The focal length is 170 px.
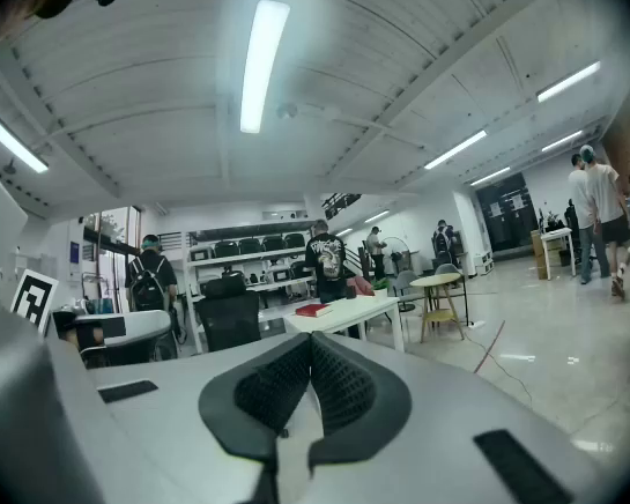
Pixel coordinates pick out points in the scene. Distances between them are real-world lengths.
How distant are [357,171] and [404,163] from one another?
1.101m

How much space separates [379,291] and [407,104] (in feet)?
7.273

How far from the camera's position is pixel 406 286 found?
2.783m

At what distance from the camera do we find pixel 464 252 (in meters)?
4.106

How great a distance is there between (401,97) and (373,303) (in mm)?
2442

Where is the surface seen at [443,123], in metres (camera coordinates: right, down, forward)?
(2.159, -2.119, 2.132)

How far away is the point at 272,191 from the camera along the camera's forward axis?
3.220 m

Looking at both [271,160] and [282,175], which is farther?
[282,175]

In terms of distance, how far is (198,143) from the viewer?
185.1cm

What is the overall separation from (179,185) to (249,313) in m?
2.731

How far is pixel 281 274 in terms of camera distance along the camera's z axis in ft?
8.309

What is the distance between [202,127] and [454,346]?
13.046ft

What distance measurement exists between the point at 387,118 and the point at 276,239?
7.694 feet

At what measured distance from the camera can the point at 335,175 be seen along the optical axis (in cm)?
331.7

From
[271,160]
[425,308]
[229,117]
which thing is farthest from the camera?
[271,160]

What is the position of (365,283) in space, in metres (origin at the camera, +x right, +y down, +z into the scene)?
(0.955, 0.599, 3.215)

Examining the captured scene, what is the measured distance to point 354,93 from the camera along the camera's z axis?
1.625 meters

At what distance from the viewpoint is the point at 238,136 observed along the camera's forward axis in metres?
1.986

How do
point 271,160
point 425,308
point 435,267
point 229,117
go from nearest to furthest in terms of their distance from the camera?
1. point 229,117
2. point 425,308
3. point 271,160
4. point 435,267

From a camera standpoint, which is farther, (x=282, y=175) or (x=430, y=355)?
(x=282, y=175)

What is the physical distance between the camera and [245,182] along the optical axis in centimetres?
298.6

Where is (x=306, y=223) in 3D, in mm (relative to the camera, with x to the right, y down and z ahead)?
(-133, -470, 2880)

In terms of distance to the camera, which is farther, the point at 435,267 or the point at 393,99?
the point at 435,267
